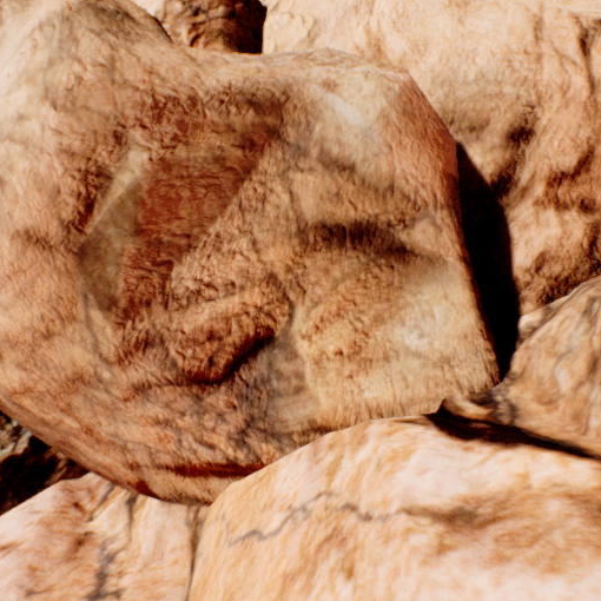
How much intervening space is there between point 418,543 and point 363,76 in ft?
16.9

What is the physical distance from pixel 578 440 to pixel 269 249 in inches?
147

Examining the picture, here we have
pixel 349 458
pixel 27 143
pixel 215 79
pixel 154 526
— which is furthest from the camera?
pixel 154 526

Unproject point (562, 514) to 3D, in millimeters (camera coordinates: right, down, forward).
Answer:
(1561, 1272, 2367)

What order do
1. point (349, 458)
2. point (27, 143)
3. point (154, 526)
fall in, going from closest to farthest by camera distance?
point (349, 458) < point (27, 143) < point (154, 526)

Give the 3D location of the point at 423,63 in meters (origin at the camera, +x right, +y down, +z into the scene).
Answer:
(2.12, -4.12, 6.42)

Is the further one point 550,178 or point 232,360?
point 550,178

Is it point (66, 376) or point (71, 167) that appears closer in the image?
point (71, 167)

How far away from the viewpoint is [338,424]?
15.5 ft

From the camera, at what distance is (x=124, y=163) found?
177 inches

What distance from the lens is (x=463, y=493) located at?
9.73ft

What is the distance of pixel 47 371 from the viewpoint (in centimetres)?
522

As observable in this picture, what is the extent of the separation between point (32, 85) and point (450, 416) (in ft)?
20.9

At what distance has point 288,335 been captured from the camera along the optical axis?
487cm

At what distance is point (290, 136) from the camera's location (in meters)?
5.05

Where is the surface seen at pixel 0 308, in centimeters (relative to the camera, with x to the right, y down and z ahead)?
(-410, 10, 502)

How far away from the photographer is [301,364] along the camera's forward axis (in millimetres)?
4814

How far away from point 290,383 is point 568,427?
2.86 metres

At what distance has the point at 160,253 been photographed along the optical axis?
473cm

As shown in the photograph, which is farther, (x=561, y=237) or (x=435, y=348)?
(x=561, y=237)

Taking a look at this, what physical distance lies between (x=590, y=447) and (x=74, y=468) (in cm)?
785

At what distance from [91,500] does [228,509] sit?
3374 millimetres

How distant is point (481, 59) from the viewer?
6.20m
